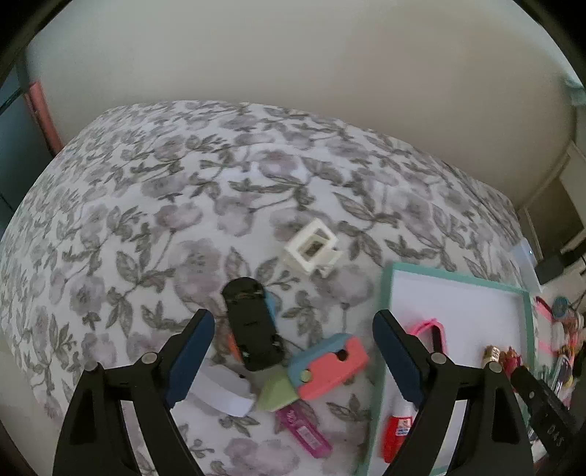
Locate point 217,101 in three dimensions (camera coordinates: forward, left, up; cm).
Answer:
(42.5, 17.8, 35.7)

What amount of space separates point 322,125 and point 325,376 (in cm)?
40.9

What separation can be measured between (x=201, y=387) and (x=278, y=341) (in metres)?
0.070

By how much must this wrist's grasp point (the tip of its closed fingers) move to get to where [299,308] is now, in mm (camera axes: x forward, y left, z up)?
(86, -7, -21)

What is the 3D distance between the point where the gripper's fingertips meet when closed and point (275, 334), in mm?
42

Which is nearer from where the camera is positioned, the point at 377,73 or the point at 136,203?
the point at 136,203

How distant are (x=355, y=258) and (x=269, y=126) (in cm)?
28.8

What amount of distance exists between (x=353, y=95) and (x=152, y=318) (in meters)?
0.505

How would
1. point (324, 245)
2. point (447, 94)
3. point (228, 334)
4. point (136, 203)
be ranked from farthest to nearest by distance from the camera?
1. point (447, 94)
2. point (136, 203)
3. point (324, 245)
4. point (228, 334)

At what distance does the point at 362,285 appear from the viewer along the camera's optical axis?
23.2cm

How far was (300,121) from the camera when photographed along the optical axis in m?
0.383

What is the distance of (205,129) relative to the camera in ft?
1.179

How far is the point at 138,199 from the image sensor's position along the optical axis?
25.7cm

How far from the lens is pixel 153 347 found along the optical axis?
0.180 metres

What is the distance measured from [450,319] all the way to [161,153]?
50.3 cm

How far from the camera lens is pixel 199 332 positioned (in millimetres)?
86

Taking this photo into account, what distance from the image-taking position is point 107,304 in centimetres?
19.2

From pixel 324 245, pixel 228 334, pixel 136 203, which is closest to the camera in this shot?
pixel 228 334

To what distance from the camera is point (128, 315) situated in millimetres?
191

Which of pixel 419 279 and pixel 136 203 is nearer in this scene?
pixel 419 279

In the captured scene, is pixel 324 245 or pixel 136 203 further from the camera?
pixel 136 203

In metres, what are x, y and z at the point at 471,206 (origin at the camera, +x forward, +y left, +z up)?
(0.318, -0.339, 0.085)

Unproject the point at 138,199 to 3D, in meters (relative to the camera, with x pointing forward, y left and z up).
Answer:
(0.258, 0.215, 0.074)

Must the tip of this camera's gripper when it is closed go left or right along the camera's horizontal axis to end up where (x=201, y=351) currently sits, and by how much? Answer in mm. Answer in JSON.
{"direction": "left", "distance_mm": 39}

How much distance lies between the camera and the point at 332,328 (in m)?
0.208

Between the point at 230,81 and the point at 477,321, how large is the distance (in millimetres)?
653

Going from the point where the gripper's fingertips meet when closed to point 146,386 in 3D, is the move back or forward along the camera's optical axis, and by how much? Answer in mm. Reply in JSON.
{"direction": "back", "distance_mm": 81}
